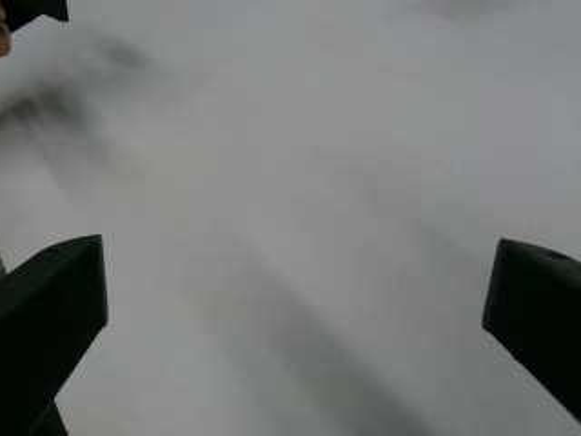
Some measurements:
- Identify the one closer to the camera: point <117, 177> or point <162, 386>.
- Point <162, 386>.
- Could you check which is nearer to the camera, point <349, 191> or point <342, 311>?
- Point <342, 311>.
- Now find how far point <384, 157> is from point <342, 311>. Give it in inches. Round it.
- 3 inches.
- So is point <384, 157> further from the camera than 4 inches, would you say? (Y/N)
- Y.
- What is the distance between the camera and point <293, 375>, in inches? Round it.
- 6 inches.
- How long would a straight line from point <474, 226> to point <349, 191> be, in inches? Round it.
- 2 inches.
- how far away is point <474, 226> from the camera in this shot
Give it in inches. Round it.
- 7 inches.
